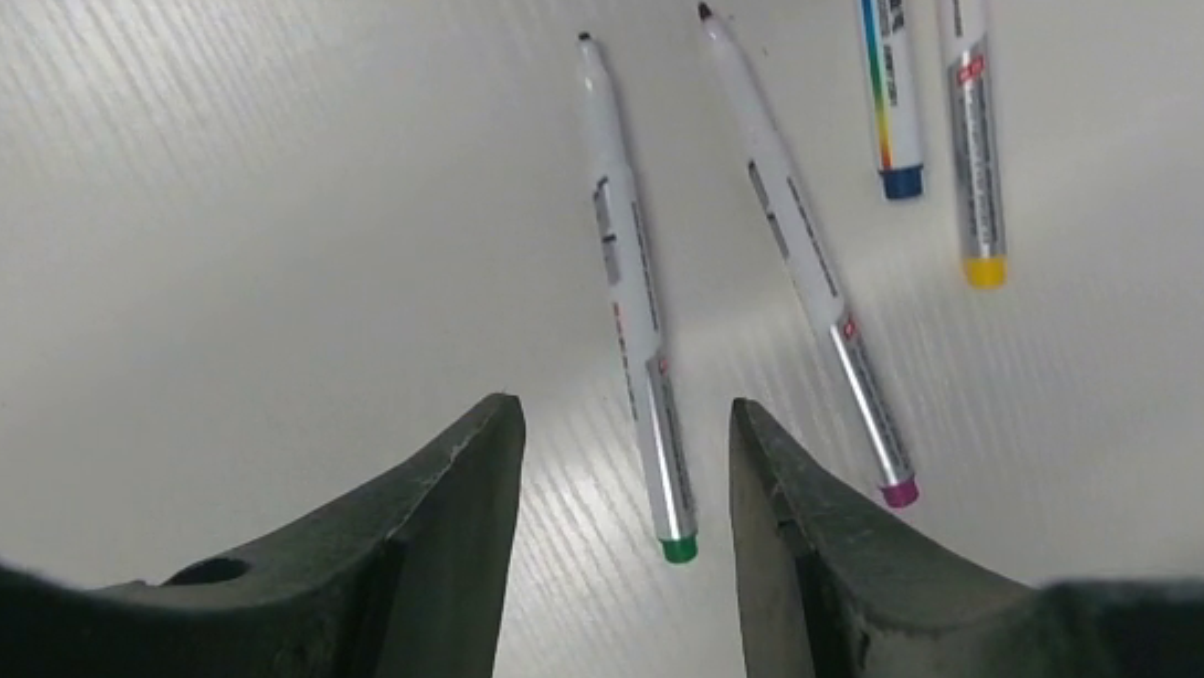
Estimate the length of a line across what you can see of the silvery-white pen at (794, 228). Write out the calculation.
Real size: about 13.2 cm
Opposite edges: (702, 5), (908, 505)
Apparent size = sqrt((908 - 702)^2 + (505 - 5)^2) = 541 px
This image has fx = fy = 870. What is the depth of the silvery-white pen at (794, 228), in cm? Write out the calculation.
Depth = focal length * real size / apparent size = 870 * 13.2 / 541 = 21.2 cm
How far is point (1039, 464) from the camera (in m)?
0.228
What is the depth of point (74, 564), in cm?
21.4
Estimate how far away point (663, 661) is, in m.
0.231
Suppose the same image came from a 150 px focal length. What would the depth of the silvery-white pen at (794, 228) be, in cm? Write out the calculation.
Depth = focal length * real size / apparent size = 150 * 13.2 / 541 = 3.7 cm
